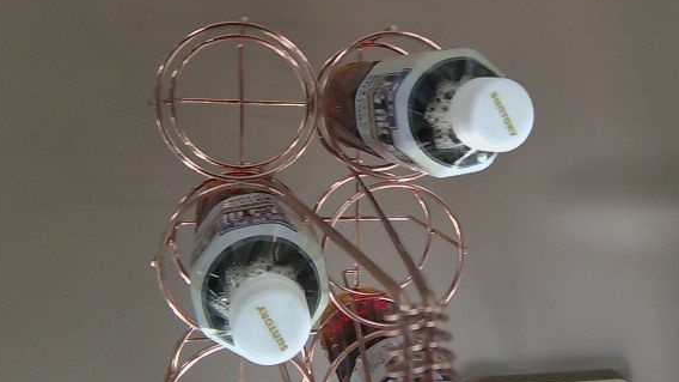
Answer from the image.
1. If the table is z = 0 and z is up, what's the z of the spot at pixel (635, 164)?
0.0cm
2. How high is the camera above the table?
51.8cm
